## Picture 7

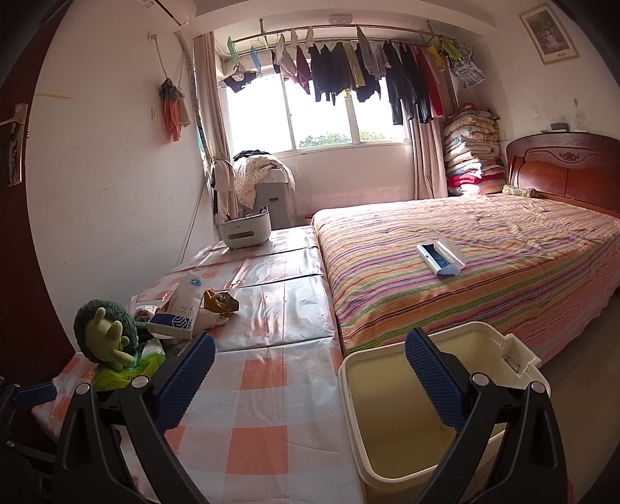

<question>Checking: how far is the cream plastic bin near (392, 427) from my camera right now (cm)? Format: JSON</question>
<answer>{"answer_cm": 27}</answer>
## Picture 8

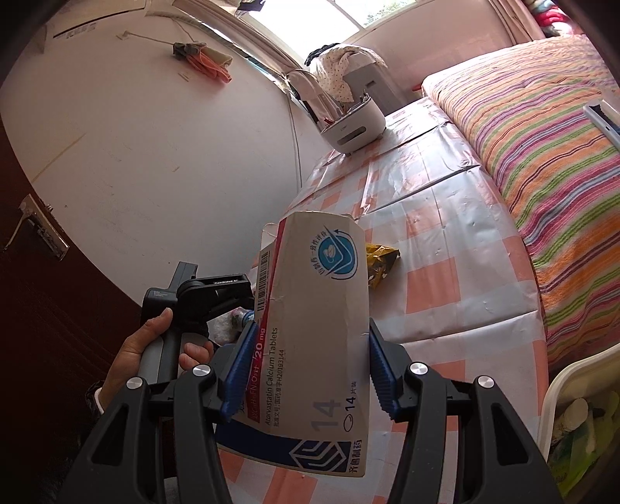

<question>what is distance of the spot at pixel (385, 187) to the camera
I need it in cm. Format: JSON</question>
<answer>{"answer_cm": 42}</answer>
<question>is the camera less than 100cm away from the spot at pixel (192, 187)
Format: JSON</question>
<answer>{"answer": true}</answer>
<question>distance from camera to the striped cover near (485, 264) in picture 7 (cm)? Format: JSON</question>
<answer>{"answer_cm": 42}</answer>
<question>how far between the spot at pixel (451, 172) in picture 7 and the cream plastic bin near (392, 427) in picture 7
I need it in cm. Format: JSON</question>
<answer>{"answer_cm": 290}</answer>
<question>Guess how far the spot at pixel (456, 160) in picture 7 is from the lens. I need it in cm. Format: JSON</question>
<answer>{"answer_cm": 218}</answer>
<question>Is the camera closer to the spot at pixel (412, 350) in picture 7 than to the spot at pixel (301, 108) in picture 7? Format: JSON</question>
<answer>{"answer": true}</answer>
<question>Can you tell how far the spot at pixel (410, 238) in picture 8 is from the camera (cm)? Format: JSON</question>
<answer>{"answer_cm": 28}</answer>
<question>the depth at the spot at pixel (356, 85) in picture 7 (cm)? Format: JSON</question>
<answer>{"answer_cm": 180}</answer>
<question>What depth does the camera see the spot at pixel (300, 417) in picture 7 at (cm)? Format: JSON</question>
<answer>{"answer_cm": 20}</answer>
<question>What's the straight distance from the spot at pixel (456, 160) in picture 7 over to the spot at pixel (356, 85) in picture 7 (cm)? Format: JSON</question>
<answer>{"answer_cm": 139}</answer>
